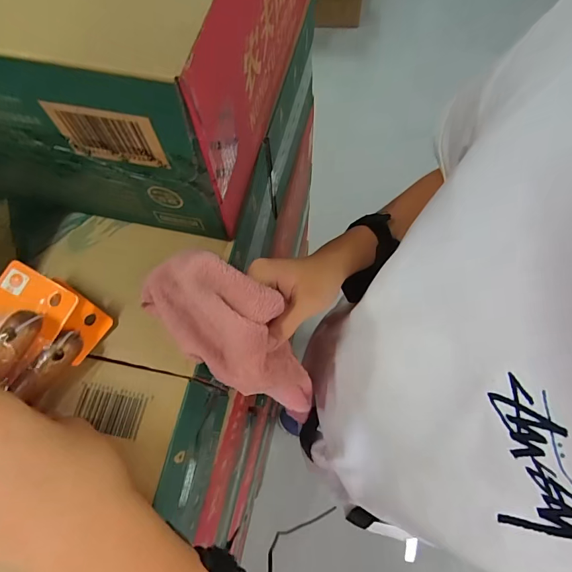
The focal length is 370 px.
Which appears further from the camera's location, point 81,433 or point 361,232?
point 361,232

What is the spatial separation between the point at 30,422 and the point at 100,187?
0.189 m

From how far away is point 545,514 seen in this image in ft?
0.740

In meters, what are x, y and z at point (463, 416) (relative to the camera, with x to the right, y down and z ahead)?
(0.137, 0.101, 0.286)

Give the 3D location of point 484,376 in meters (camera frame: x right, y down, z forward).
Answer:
(0.142, 0.065, 0.265)

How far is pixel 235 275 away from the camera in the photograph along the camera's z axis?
0.313m

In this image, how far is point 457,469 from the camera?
0.947ft

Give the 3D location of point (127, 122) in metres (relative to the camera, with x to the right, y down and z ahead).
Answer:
(-0.099, -0.102, 0.232)

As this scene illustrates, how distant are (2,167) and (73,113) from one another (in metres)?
0.145

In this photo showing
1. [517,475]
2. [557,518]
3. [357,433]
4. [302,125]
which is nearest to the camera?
[557,518]

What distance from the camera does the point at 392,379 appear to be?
351mm

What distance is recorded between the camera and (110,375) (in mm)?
321

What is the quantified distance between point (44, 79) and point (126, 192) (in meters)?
0.110

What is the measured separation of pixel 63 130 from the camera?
254 millimetres

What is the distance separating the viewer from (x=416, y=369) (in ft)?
1.071

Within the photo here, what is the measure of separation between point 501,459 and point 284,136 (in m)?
0.432

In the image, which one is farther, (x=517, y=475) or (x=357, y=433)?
(x=357, y=433)

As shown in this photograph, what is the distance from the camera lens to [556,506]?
0.220 meters

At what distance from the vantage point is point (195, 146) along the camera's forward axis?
9.51 inches

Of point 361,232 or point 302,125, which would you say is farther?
point 302,125

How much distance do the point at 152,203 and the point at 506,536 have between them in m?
0.359

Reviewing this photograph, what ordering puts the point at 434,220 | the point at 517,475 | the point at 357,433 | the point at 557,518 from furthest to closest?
the point at 357,433 > the point at 434,220 > the point at 517,475 > the point at 557,518

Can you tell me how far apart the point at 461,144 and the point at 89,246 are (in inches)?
14.92
